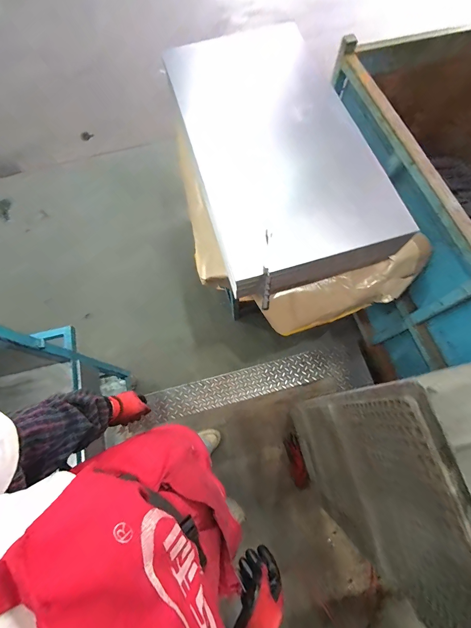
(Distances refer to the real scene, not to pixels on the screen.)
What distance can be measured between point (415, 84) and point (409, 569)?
6.373 feet

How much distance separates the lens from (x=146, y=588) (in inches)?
7.77

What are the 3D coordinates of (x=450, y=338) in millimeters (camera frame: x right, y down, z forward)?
(851, 98, 1117)

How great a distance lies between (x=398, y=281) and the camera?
1080 millimetres

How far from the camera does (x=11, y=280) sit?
2.261 m

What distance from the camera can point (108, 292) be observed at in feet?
6.574

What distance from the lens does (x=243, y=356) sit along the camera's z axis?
68.39 inches

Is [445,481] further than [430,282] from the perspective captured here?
No

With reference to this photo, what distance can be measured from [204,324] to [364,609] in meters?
1.452

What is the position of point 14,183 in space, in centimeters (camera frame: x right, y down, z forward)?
(-166.7, -97.9, 212.2)

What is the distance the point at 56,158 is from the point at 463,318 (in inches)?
111.36

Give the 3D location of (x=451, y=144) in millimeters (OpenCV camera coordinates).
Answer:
(1179, -928, 1541)

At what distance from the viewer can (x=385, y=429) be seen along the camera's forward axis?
0.442 metres

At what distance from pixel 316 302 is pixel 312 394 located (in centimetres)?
43.4

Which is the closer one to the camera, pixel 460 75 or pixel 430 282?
pixel 430 282

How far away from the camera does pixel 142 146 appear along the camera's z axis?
8.007ft

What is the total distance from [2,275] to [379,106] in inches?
106.62

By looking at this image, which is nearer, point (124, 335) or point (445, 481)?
point (445, 481)

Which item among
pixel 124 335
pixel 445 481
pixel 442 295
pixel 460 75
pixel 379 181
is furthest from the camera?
pixel 124 335

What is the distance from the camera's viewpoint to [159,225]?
6.540 ft

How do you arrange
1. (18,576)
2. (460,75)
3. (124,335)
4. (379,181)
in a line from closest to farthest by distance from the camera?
(18,576), (379,181), (460,75), (124,335)

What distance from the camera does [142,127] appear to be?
2356 millimetres

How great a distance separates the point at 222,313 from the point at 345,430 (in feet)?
4.182
